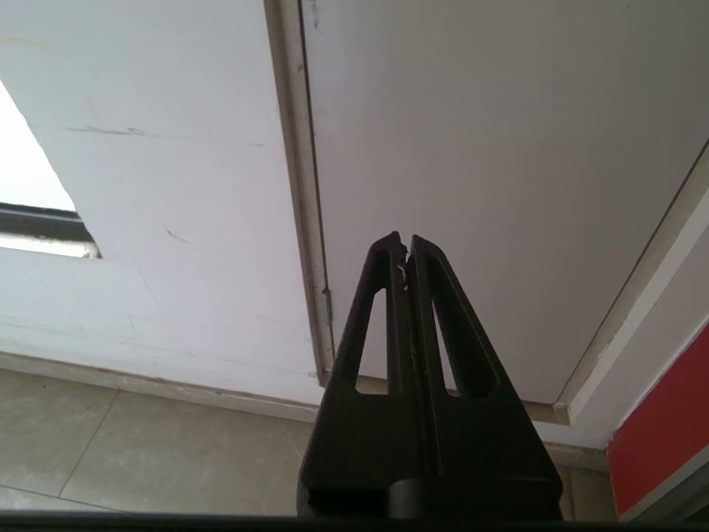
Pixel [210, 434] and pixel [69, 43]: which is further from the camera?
pixel [210, 434]

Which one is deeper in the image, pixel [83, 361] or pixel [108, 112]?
pixel [83, 361]

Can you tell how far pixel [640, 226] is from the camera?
roughly 67.5 cm

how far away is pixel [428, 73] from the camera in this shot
roughly 57.4 cm

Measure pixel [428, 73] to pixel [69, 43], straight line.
roughly 43.9 cm

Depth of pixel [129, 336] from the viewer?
roughly 109.2 cm

